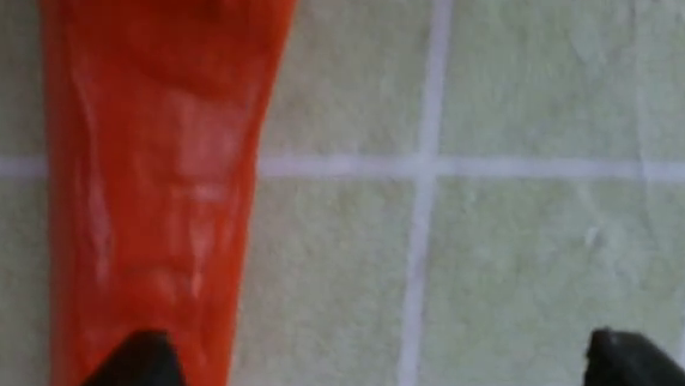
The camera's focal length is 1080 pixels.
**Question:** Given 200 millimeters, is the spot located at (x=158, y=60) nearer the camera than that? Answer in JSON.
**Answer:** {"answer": true}

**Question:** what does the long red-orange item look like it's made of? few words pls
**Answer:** shiny, flexible plastic

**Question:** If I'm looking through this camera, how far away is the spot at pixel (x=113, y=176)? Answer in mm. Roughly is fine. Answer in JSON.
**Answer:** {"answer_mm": 123}

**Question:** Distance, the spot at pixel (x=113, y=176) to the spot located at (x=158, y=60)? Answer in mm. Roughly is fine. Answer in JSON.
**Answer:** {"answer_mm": 15}

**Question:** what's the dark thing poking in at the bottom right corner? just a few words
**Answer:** a gripper fingertip

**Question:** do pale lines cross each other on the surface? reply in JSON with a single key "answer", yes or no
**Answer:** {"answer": "yes"}

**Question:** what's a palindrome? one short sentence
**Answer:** A palindrome is a word or phrase that reads the same forwards and backwards.

